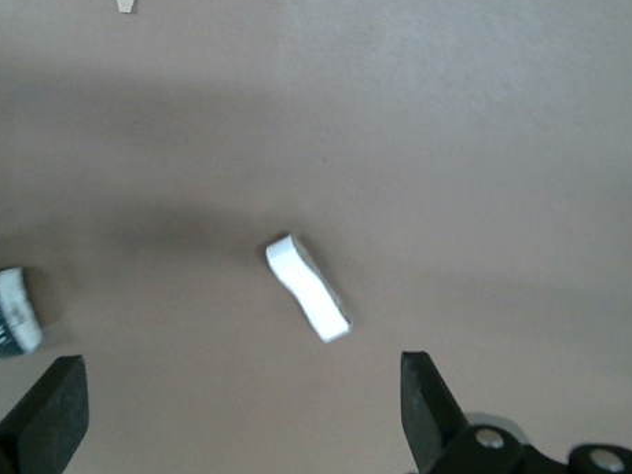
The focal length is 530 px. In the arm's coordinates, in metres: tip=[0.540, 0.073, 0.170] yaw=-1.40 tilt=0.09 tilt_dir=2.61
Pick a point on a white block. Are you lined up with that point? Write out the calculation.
White block: pixel (308, 289)
Going straight down, the gripper lands at: (275, 214)
Gap right in the image: about 0.020 m
Gap up in the image: about -0.044 m
Image right, in the arm's axes = (cos(yaw), sin(yaw)) = (cos(-1.40), sin(-1.40)) = (0.170, -0.985)
Image up, in the arm's axes = (-sin(yaw), cos(yaw)) = (0.985, 0.170)
Move = gap right * image right + gap up * image up = 0.020 * (0.170, -0.985) + (-0.044) * (0.985, 0.170) = (-0.040, -0.027) m
Target = tip + move = (0.540, 0.073) + (-0.040, -0.027) = (0.500, 0.046) m
Length of the move = sqrt((-0.040)^2 + (-0.027)^2) = 0.048 m
Lined up (within 0.02 m)? 0.048 >= 0.02, so no
